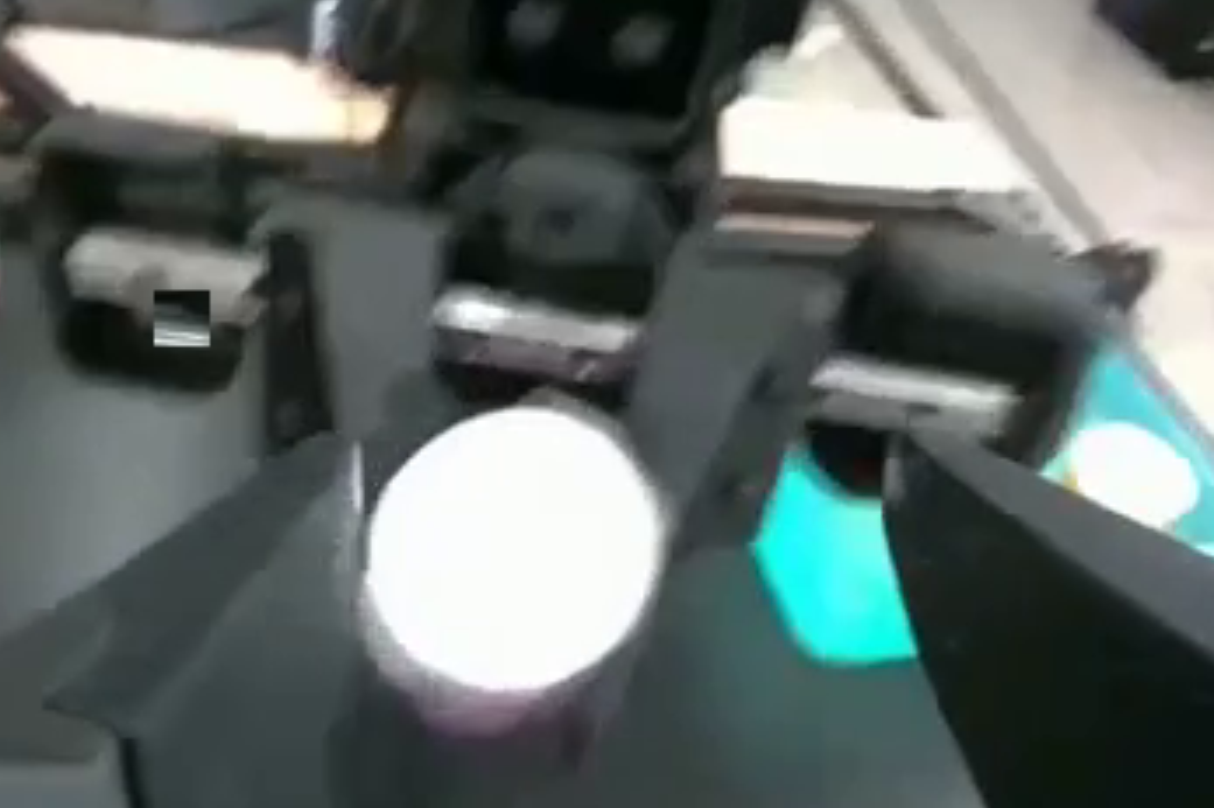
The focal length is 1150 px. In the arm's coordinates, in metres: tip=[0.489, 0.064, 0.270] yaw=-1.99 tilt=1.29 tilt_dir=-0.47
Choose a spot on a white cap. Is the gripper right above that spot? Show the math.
White cap: pixel (1131, 473)
Where the gripper would land: below the picture
Gap right in the picture: about 0.262 m
Gap up in the picture: about 0.242 m
Picture right, in the arm's axes = (cos(yaw), sin(yaw)) = (cos(-1.99), sin(-1.99)) = (-0.407, -0.913)
Picture up, in the arm's axes = (-sin(yaw), cos(yaw)) = (0.913, -0.407)
Move = gap right * picture right + gap up * picture up = 0.262 * (-0.407, -0.913) + 0.242 * (0.913, -0.407) = (0.114, -0.338) m
New position = tip + move = (0.489, 0.064) + (0.114, -0.338) = (0.603, -0.274) m
Length of the move = sqrt(0.114^2 + (-0.338)^2) = 0.357 m
Lined up (within 0.02 m)? 0.357 >= 0.02, so no
